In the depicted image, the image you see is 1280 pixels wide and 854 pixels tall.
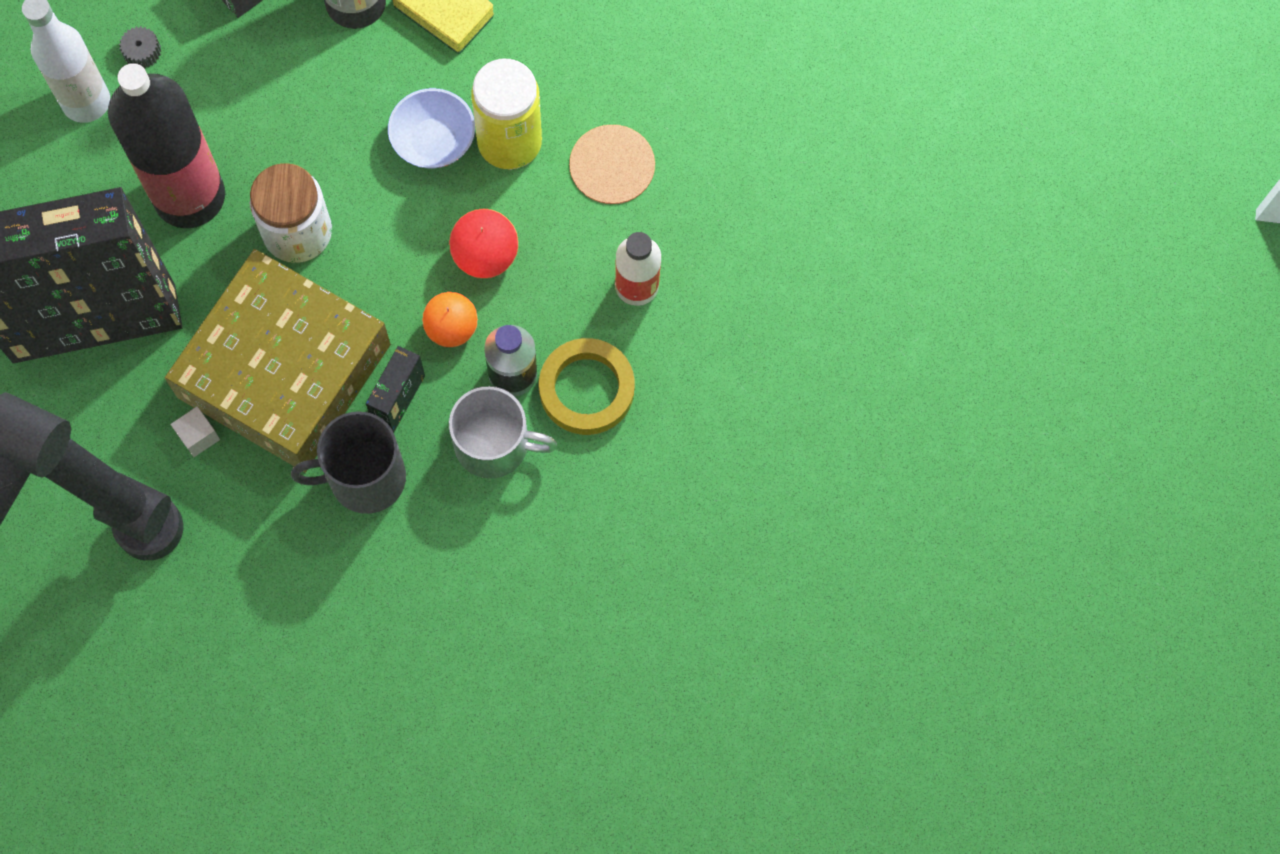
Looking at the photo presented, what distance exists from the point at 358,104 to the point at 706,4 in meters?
0.452

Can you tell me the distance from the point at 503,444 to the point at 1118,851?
0.830 meters

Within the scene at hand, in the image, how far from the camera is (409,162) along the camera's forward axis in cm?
242.6

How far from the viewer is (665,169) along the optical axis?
2.465 meters

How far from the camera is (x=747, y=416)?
2.374 meters

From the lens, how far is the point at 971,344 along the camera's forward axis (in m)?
2.406

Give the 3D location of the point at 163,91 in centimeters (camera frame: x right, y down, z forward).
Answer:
(-51.6, -36.3, 218.7)

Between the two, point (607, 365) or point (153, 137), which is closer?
point (153, 137)

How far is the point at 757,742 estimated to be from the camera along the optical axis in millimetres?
2262

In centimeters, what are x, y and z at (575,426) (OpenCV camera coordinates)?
(-7.5, -0.1, 234.1)

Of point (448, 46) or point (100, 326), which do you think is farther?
point (448, 46)

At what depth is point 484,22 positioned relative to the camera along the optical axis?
2.505 meters

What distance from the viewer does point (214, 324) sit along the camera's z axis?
7.589 ft

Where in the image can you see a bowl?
[431,128]

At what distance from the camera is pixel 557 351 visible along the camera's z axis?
2.368 meters

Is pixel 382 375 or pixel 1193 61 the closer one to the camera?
pixel 382 375

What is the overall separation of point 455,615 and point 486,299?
1.261 feet

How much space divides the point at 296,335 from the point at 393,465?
8.06 inches

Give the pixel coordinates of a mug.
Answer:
(493, 433)
